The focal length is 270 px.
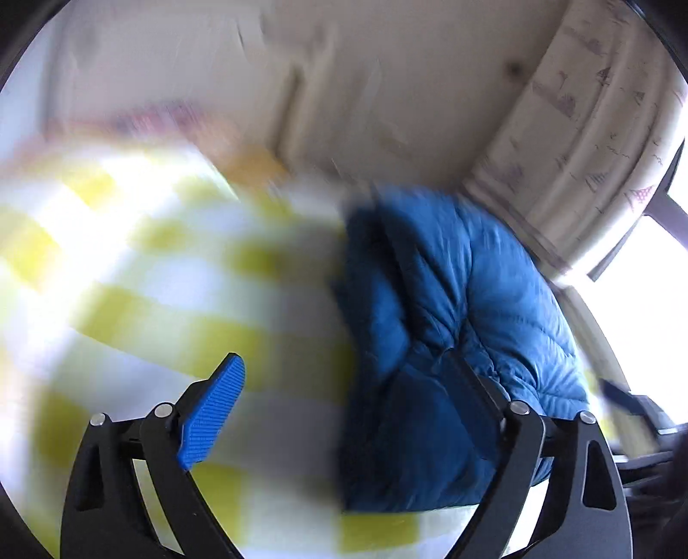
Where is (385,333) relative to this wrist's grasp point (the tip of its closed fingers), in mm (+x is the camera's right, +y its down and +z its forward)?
(26, -1, 45)

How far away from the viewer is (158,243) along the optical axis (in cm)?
22.9

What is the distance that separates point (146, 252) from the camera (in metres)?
0.214

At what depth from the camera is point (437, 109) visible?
830mm

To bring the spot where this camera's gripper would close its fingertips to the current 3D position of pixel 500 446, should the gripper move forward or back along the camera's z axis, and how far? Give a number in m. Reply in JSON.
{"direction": "back", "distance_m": 0.074}

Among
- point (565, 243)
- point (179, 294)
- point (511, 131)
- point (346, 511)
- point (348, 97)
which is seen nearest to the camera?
point (346, 511)

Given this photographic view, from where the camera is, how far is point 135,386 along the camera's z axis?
132mm

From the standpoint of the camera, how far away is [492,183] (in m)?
0.745

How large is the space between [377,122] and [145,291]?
972mm

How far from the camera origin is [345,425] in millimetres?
171

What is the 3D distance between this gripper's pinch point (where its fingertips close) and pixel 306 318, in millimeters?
111

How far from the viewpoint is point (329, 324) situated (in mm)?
239

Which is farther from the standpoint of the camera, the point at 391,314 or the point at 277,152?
the point at 277,152

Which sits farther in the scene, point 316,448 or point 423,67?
point 423,67

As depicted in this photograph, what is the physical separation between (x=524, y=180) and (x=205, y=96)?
1.187 meters

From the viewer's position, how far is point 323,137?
90.4 centimetres

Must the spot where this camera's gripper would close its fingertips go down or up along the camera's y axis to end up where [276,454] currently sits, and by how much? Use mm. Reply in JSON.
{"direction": "down", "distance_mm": 77}

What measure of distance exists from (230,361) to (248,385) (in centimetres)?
9.1

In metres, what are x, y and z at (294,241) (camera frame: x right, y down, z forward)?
(-0.062, -0.050, 0.312)

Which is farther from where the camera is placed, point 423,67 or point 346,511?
point 423,67

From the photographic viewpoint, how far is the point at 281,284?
0.255 meters

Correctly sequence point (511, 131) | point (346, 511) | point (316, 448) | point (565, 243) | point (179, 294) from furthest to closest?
point (511, 131), point (565, 243), point (179, 294), point (316, 448), point (346, 511)

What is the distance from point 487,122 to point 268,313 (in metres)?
1.129

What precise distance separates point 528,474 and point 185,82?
1.233 metres

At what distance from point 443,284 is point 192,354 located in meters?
0.194

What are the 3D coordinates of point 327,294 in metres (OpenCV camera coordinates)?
(-0.019, 0.011, 0.266)

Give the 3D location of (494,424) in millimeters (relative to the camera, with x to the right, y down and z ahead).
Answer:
(44, 42, 62)
